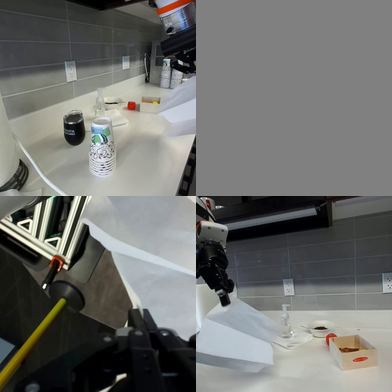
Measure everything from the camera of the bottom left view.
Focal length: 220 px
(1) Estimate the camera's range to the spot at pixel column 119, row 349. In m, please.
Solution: It's about 0.121 meters away.
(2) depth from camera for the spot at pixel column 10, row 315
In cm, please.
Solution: It's roughly 279.9 centimeters from the lens.
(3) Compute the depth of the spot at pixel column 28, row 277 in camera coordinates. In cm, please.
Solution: Its depth is about 216.8 centimeters.
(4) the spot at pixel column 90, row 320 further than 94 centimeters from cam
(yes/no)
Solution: yes
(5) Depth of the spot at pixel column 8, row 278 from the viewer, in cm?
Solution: Around 232.8 centimeters.
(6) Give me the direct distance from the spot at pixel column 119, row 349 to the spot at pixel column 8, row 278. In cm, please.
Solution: That's roughly 240.8 centimeters.
